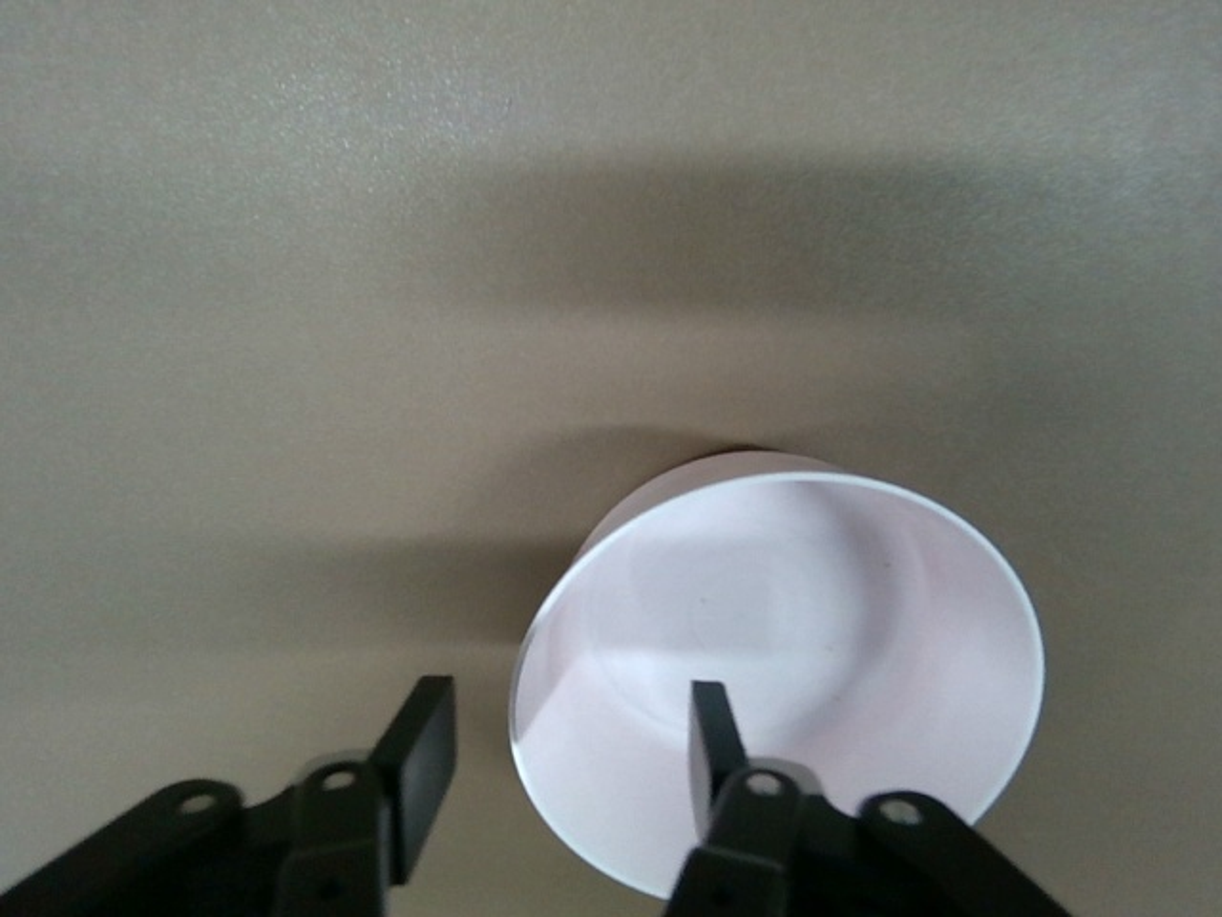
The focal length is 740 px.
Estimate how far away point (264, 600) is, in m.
0.200
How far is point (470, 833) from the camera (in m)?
0.230
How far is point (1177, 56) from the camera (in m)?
0.161
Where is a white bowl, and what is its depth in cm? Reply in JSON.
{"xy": [867, 631], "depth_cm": 20.6}
